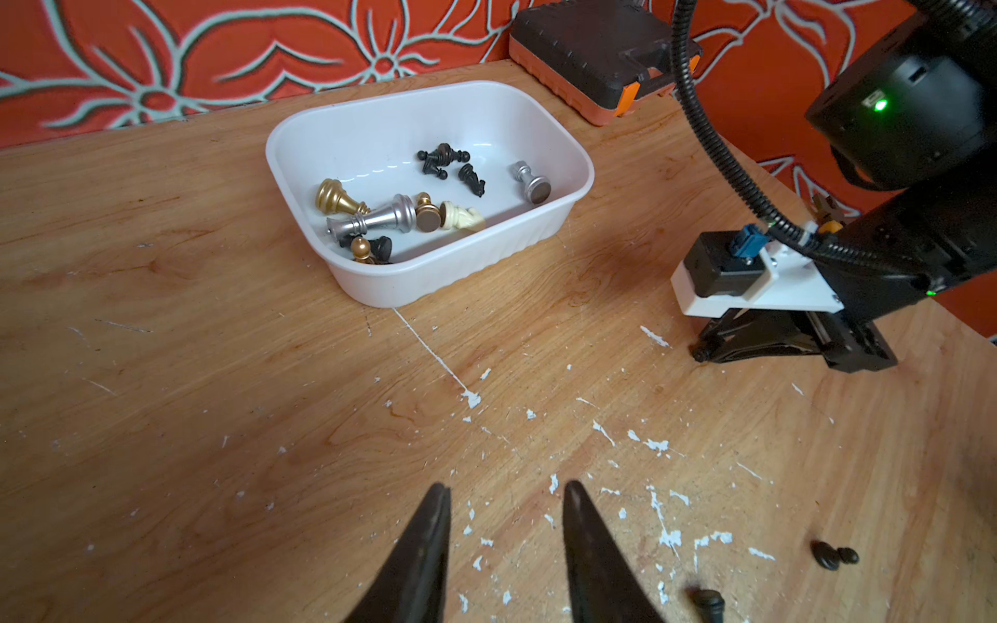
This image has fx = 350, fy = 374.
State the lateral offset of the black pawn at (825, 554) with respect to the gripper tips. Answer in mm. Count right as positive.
+223
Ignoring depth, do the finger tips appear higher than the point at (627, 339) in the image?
no
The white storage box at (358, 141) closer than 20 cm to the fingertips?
no
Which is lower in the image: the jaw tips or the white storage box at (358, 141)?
the jaw tips
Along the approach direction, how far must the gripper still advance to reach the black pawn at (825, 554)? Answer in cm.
8
